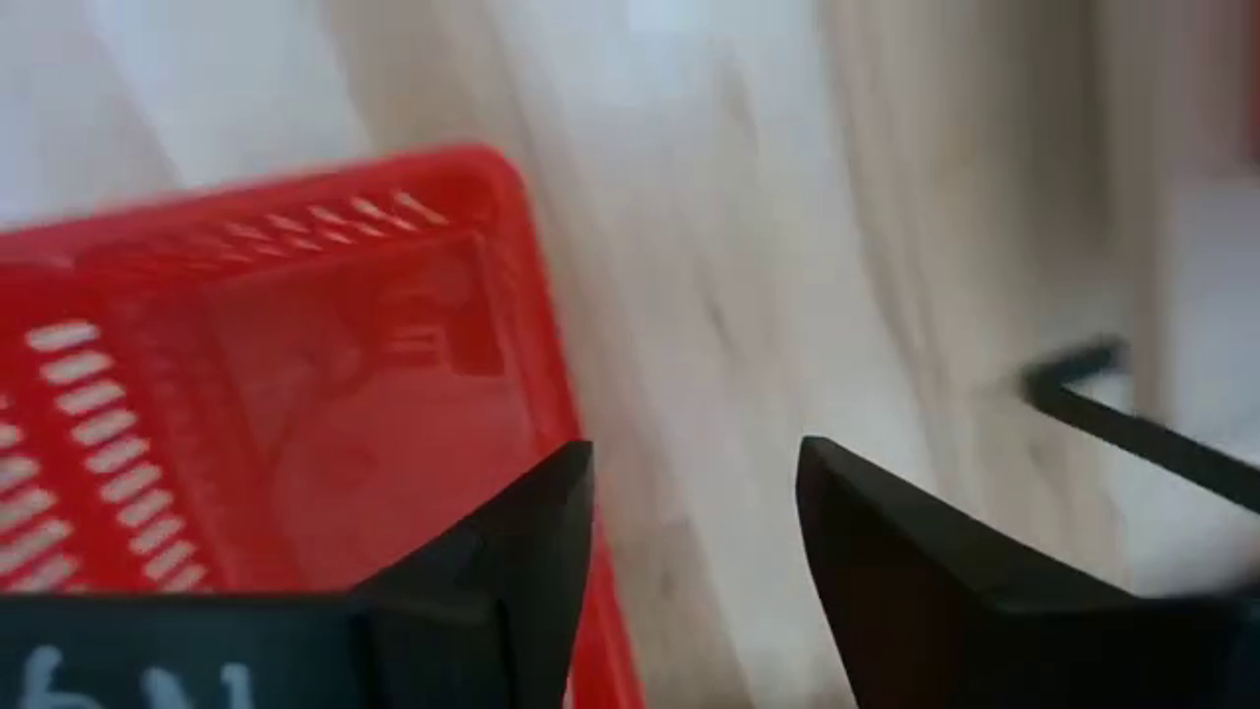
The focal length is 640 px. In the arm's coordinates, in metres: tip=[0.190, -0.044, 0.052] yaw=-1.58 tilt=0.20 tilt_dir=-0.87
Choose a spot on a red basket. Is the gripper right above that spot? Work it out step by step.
Red basket: at (278, 337)
Spot straight below the gripper: (628, 368)
Error right in the image ≈ -0.090 m
Error up in the image ≈ 0.010 m
Image right, in the arm's axes = (cos(yaw), sin(yaw)) = (cos(-1.58), sin(-1.58)) = (-0.009, -1.000)
Image up, in the arm's axes = (-sin(yaw), cos(yaw)) = (1.000, -0.009)
Move = error right × image right + error up × image up = -0.090 × (-0.009, -1.000) + 0.010 × (1.000, -0.009) = (0.011, 0.090) m
New position = tip + move = (0.190, -0.044) + (0.011, 0.090) = (0.201, 0.046) m
Length of the move = √(0.011² + 0.090²) = 0.091 m
Lined up (within 0.02 m)? 0.091 ≥ 0.02, so no
